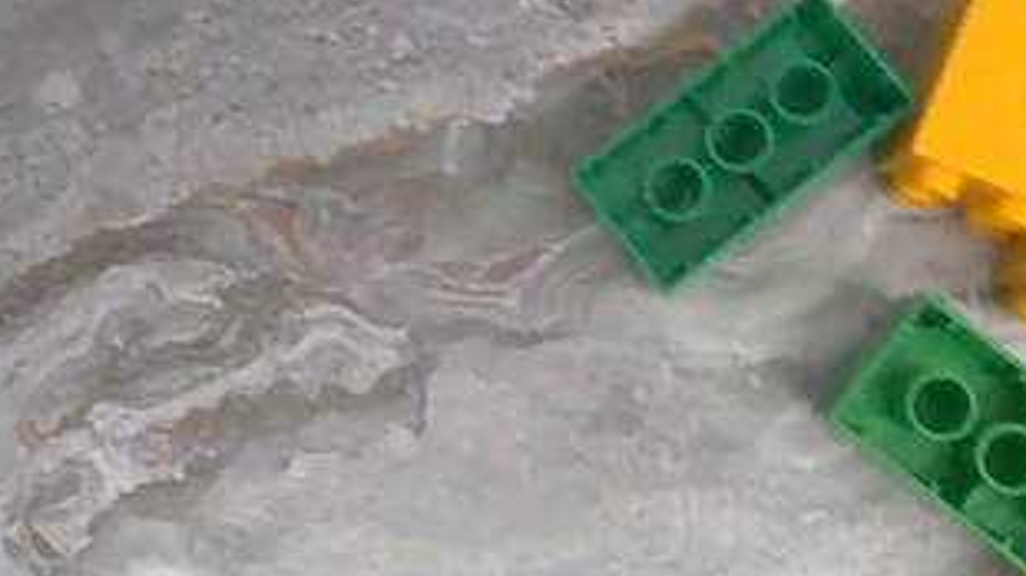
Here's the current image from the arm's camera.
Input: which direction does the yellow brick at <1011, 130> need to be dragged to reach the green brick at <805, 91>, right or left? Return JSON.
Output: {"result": "left"}
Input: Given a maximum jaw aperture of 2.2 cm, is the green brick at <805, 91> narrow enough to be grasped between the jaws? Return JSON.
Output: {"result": false}
